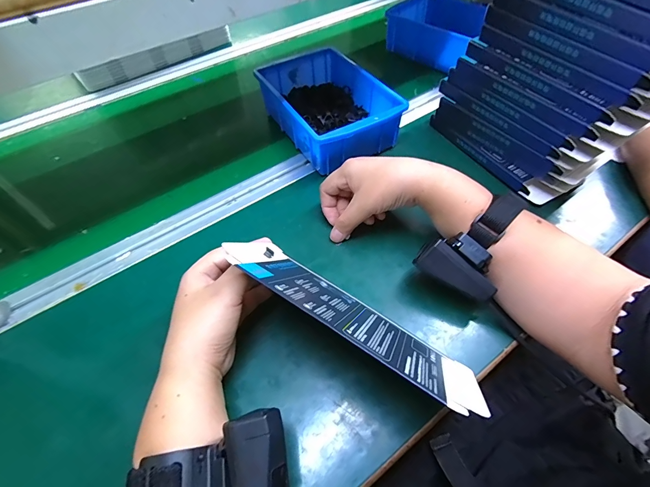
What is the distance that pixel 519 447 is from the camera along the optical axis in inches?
13.30

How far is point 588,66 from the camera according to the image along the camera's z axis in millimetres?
306

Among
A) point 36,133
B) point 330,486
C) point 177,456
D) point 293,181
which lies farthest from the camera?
point 36,133

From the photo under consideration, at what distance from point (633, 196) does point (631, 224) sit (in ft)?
0.155

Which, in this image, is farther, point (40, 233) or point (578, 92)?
point (40, 233)

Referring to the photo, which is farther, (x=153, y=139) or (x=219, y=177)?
(x=153, y=139)

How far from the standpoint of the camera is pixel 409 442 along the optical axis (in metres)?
0.260

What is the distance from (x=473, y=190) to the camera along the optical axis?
306 mm

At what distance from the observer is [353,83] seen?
48.5 centimetres

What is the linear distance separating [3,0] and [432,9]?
64.1cm

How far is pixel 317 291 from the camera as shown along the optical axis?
0.883 feet

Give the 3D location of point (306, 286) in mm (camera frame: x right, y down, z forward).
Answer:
(-15, 35, 267)

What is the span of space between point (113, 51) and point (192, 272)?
186 mm

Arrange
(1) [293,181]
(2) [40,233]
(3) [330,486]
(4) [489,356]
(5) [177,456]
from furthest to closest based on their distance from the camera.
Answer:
(2) [40,233]
(1) [293,181]
(4) [489,356]
(3) [330,486]
(5) [177,456]

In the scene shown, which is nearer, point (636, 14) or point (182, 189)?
point (636, 14)

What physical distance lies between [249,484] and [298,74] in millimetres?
511

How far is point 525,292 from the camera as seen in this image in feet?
0.923

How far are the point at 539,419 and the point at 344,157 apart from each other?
0.375 metres

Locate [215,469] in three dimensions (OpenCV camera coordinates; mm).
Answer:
(-68, 141, 204)

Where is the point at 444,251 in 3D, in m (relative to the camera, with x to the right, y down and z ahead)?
(0.105, 0.007, 0.289)

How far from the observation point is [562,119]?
0.334 meters

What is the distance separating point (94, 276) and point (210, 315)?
203 mm

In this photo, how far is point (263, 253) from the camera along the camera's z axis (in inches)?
11.76
